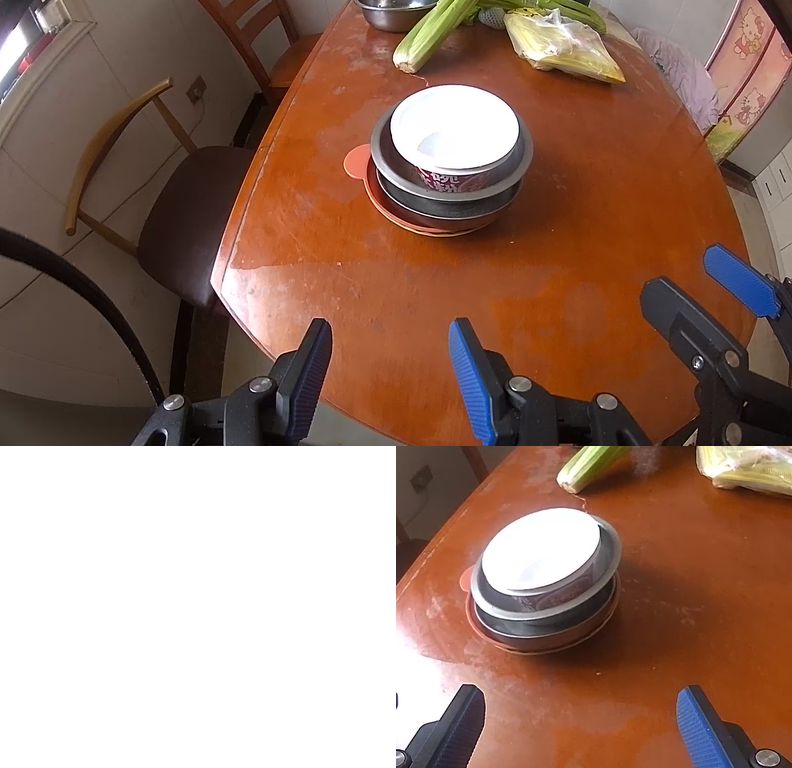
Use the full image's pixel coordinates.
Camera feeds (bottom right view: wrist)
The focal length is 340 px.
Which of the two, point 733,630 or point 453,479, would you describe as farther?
point 453,479

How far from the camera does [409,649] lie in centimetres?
34.8

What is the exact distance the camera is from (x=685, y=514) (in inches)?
17.35

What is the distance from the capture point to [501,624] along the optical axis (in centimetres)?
28.2

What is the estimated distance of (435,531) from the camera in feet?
4.30

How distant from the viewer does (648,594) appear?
0.36m

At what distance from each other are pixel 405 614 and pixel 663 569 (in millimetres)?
321

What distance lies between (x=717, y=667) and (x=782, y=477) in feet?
1.02

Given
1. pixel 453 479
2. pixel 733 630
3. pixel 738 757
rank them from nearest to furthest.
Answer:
pixel 738 757 < pixel 733 630 < pixel 453 479

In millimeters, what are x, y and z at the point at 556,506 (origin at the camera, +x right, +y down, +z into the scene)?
(-54, -146, 477)

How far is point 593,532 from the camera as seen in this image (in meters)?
0.29

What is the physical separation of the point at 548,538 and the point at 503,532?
0.05 meters

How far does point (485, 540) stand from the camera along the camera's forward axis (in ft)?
1.47

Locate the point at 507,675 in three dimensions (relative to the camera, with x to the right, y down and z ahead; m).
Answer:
(-0.084, 0.067, 0.320)

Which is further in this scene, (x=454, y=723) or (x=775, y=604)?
(x=775, y=604)

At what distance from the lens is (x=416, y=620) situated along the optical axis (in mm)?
374

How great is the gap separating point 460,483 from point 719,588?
1386 mm

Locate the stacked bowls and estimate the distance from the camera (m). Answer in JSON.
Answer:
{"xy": [547, 577], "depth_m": 0.272}
